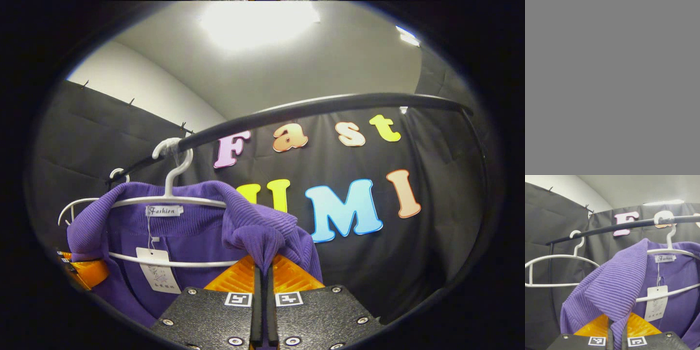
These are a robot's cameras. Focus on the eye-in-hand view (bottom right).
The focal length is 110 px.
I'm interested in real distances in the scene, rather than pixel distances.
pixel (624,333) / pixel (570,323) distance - 10.9 centimetres
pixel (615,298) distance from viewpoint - 11.7 centimetres
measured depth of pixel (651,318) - 19.9 centimetres
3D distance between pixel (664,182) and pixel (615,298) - 270.0 centimetres
